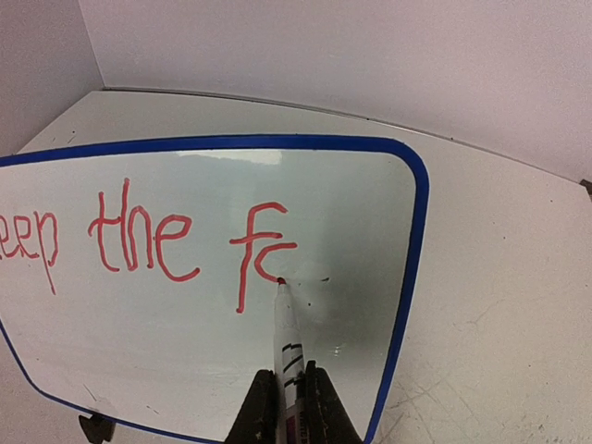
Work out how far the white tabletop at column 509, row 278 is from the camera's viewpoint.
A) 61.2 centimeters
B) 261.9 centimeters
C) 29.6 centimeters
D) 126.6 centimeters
C)
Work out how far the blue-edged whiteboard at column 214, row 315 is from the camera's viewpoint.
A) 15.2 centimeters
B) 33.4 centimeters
A)
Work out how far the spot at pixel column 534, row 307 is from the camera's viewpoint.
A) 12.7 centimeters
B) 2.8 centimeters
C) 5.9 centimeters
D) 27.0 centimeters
D)
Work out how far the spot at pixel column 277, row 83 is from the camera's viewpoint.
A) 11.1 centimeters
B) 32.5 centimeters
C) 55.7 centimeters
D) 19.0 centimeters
C)
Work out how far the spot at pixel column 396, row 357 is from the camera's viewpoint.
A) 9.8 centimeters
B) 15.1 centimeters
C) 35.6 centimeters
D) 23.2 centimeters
B)
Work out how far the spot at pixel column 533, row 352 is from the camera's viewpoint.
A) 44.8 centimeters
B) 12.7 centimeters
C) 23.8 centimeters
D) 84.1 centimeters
C)
